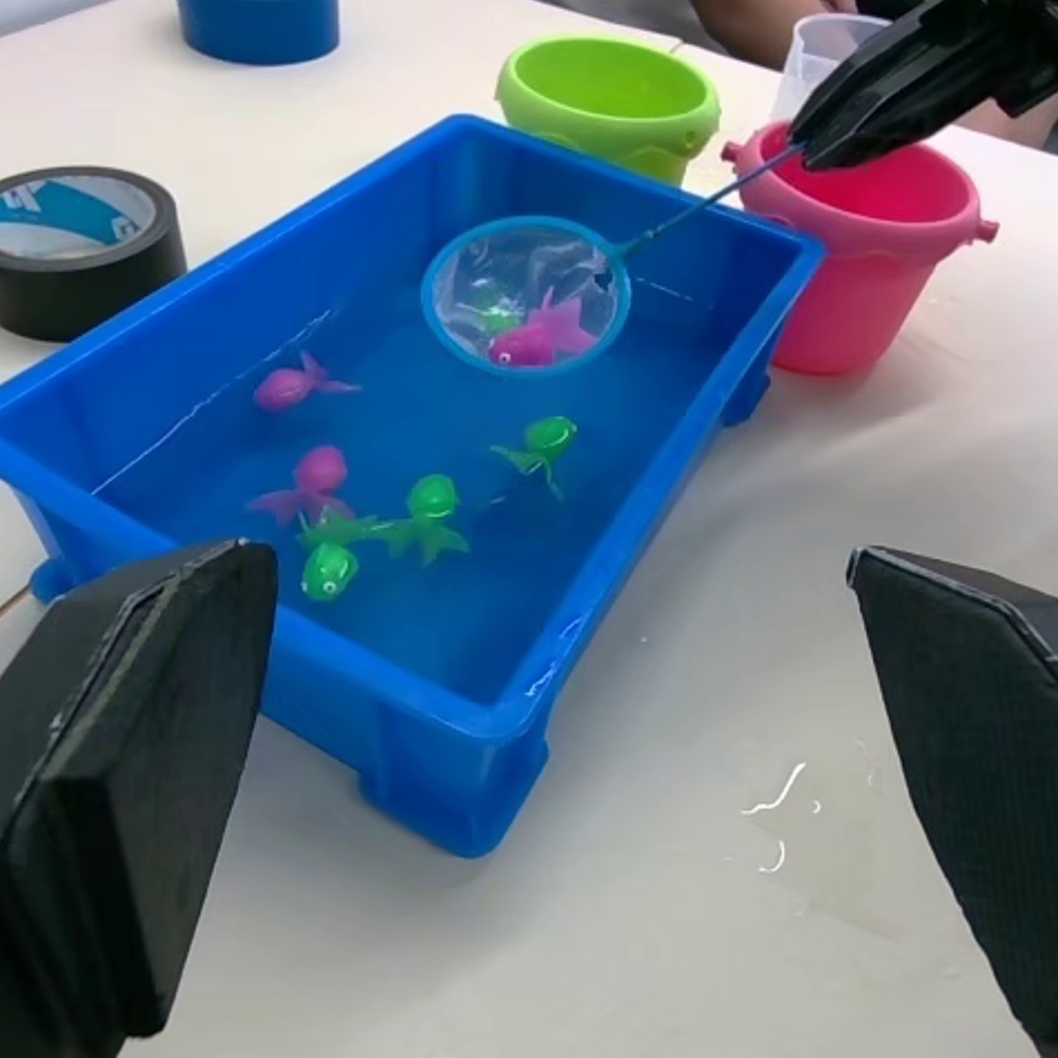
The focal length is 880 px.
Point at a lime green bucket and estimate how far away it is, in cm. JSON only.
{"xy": [624, 94], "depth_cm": 50.2}
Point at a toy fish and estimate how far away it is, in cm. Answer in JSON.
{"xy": [332, 566], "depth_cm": 28.8}
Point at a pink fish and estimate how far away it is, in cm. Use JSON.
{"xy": [283, 388], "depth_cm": 34.7}
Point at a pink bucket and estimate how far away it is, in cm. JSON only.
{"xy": [878, 279], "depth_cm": 38.8}
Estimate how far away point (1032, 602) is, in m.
0.074
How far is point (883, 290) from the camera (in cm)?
39.6
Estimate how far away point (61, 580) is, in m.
0.283
